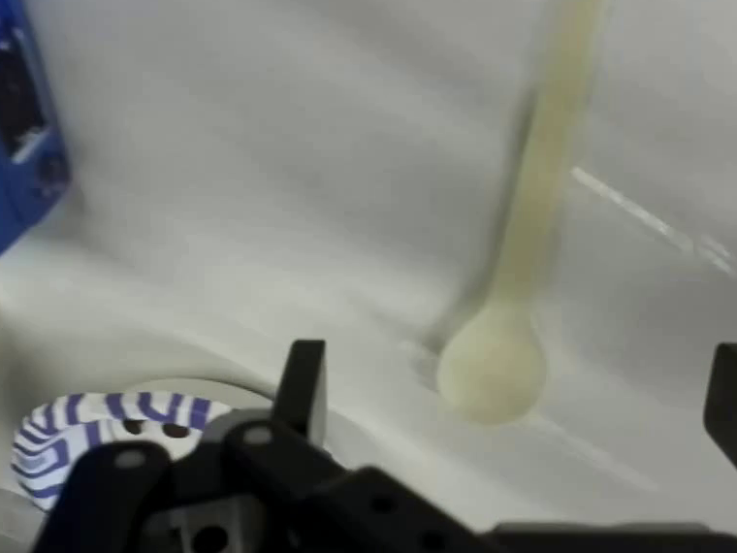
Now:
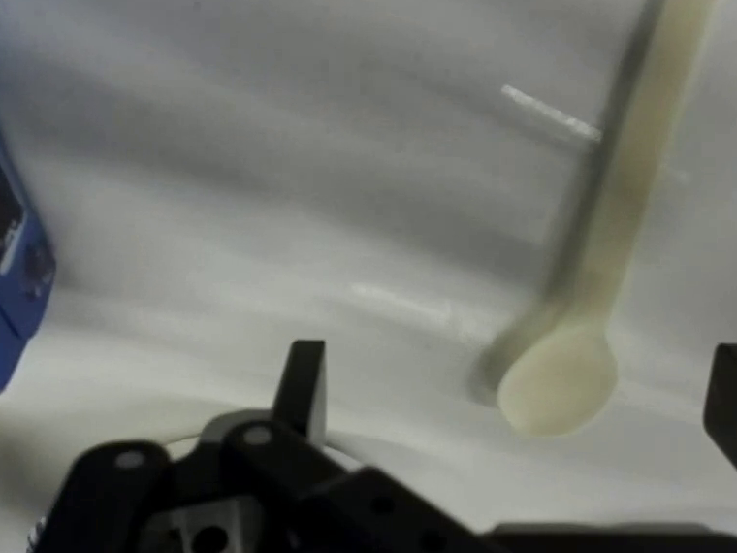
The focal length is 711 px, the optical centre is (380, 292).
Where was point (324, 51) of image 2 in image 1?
[286, 19]
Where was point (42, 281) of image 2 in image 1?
[52, 187]
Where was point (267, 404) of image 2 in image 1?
[235, 356]
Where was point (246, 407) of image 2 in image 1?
[218, 357]
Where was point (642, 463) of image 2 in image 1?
[583, 488]
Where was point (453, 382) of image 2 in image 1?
[396, 362]
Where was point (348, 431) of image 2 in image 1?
hidden
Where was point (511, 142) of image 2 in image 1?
[439, 121]
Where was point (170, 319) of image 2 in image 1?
[157, 253]
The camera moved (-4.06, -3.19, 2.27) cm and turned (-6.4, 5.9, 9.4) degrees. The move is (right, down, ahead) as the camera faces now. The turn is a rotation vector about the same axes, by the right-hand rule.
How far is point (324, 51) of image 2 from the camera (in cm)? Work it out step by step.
In image 1: (286, 19)
Lens distortion: small
Corrected for the turn = (286, 19) rotated by (6.4, -5.9, -9.4) degrees = (150, -57)
Parallax in x = 150 - 324 = -174 px
Pixels from centre = 150 - 380 = -230 px
Depth = (focal length * move right - pixels from centre * move ahead) / parallax = (711 * (-4.06) - (-230) * 2.27) / (-174) = (-2886.66 - (-522.1)) / (-174) = -2364.56 / (-174) = 13.6 cm
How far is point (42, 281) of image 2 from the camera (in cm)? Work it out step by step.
In image 1: (52, 187)
Lens distortion: small
Corrected for the turn = (52, 187) rotated by (6.4, -5.9, -9.4) degrees = (-70, 162)
Parallax in y = 162 - 281 = -119 px
Pixels from centre = 162 - 292 = -130 px
Depth = (focal length * move down - pixels from centre * move ahead) / parallax = (711 * (-3.19) - (-130) * 2.27) / (-119) = (-2268.09 - (-295.1)) / (-119) = -1972.99 / (-119) = 16.6 cm
